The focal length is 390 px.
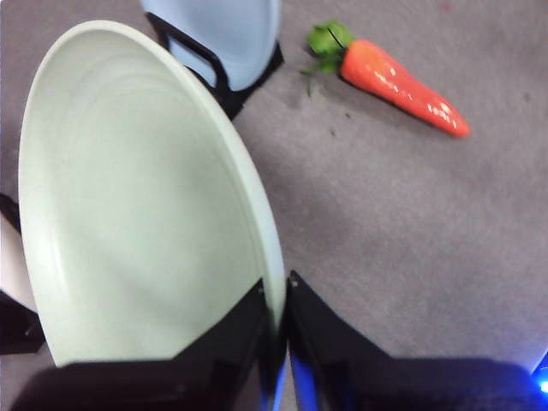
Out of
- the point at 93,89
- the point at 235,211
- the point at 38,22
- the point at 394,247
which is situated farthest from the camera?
the point at 38,22

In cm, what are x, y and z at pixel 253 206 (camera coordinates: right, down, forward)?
(-0.7, 0.0, 9.9)

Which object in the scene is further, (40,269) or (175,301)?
(40,269)

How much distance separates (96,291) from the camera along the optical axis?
0.212 metres

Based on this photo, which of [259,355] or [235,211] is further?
[235,211]

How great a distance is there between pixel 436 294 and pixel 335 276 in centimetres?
8.6

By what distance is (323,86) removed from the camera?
0.420 m

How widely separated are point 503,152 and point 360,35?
0.195m

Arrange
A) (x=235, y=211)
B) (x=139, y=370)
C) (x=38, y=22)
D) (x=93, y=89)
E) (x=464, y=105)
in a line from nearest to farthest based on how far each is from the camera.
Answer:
1. (x=139, y=370)
2. (x=235, y=211)
3. (x=93, y=89)
4. (x=464, y=105)
5. (x=38, y=22)

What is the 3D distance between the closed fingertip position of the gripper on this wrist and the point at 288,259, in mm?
235

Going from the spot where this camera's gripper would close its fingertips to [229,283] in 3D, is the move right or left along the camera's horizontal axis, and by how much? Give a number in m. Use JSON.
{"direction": "left", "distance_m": 0.021}

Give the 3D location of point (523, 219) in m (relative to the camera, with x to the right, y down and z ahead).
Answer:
(0.209, 0.012, 0.337)

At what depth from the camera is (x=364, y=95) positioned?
0.406 m

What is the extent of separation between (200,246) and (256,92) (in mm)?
303

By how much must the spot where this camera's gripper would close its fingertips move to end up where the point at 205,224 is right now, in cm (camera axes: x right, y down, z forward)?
(-3.2, -1.9, 3.1)

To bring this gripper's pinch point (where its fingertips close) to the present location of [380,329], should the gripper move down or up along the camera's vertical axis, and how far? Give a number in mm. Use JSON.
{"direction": "down", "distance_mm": 78}

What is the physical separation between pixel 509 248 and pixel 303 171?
0.638ft

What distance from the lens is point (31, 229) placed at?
225mm

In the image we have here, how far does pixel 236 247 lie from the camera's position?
0.486 ft

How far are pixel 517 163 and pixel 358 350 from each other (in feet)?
1.121

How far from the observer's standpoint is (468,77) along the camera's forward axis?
1.272 feet

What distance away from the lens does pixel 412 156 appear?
37.5cm

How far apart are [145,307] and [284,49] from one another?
1.138 ft

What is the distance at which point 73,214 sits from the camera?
0.718 feet

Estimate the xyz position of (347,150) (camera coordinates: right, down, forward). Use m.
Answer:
(0.067, -0.056, 0.391)

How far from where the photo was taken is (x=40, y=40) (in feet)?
1.744

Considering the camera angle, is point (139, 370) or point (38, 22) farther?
point (38, 22)
